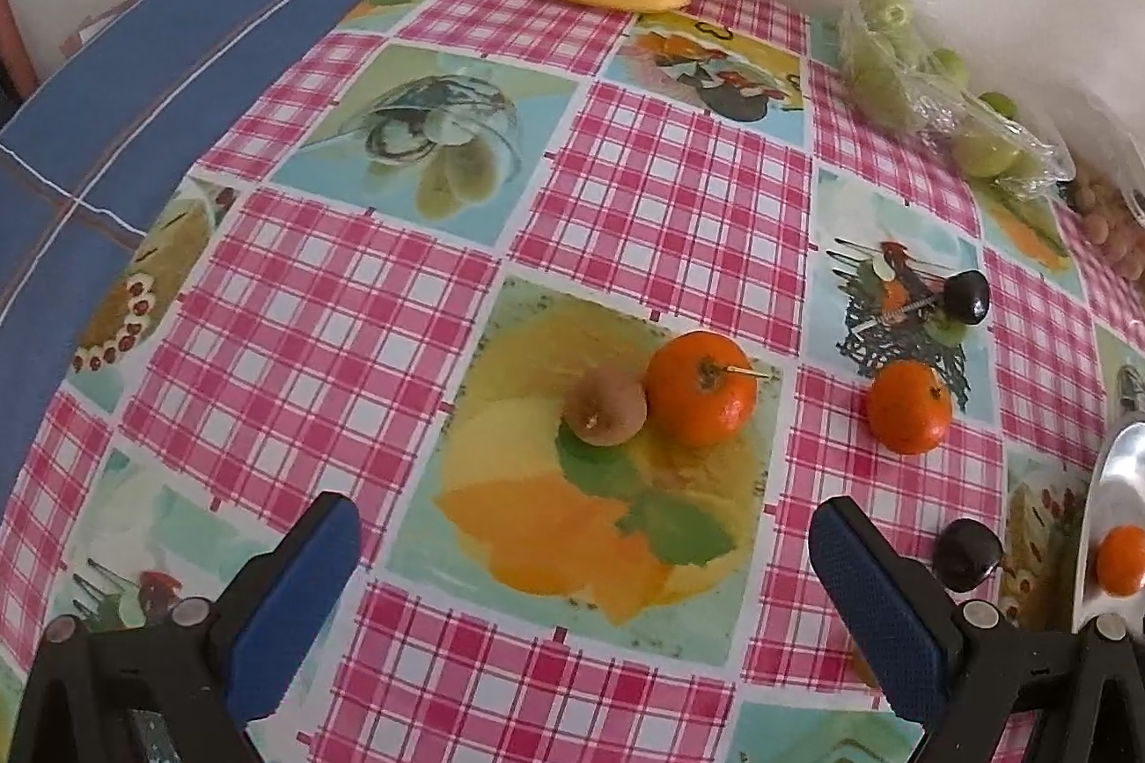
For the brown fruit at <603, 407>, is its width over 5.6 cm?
No.
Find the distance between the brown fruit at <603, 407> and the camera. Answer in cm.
16.5 cm.
